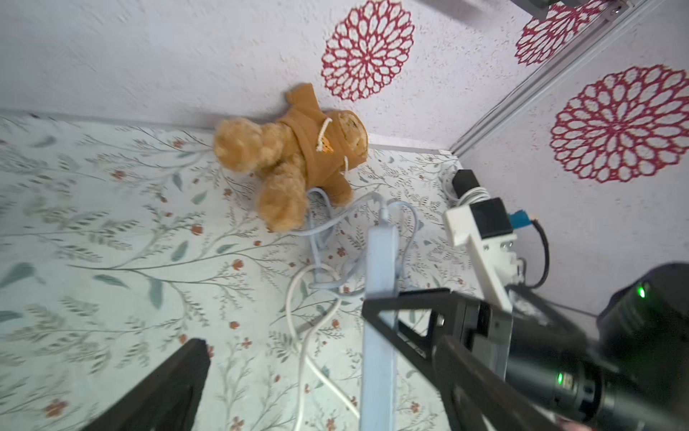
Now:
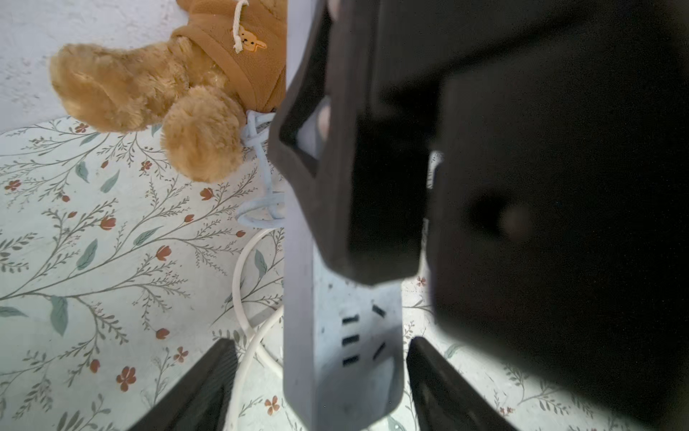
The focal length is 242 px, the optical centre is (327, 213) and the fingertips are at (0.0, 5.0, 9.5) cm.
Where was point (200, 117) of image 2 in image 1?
[292, 195]
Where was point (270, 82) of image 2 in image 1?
[330, 173]
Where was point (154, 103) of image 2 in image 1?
[261, 163]
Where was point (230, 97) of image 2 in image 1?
[303, 175]
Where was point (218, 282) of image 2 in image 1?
[274, 295]
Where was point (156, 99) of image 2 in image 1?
[263, 161]
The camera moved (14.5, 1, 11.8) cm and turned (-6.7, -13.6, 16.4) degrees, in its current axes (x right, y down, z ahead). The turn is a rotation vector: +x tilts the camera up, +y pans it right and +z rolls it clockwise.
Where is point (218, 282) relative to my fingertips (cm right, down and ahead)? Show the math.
Same point in image 1: (274, 295)
Lens distortion: small
Corrected for the turn = (274, 295) rotated by (6.7, 13.6, -16.4) degrees = (352, 267)
Parallax in x = 352 − 218 = 134 px
Pixels from centre = 352 − 327 = 25 px
Depth = (focal length × move right − pixels from centre × move ahead) / parallax = (242 × 14.5 − 25 × 11.8) / 134 = (3509 − 295) / 134 = 3214 / 134 = 24.0 cm
Right of the camera ≈ -10.9 cm
Down from the camera ≈ 6.4 cm
Offset = (right, down, depth) − fingertips = (-10.9, 6.4, 24.0) − (0.0, 5.0, 9.5) = (-10.9, 1.4, 14.5) cm
If I closed now, would that point be between the fingertips? no
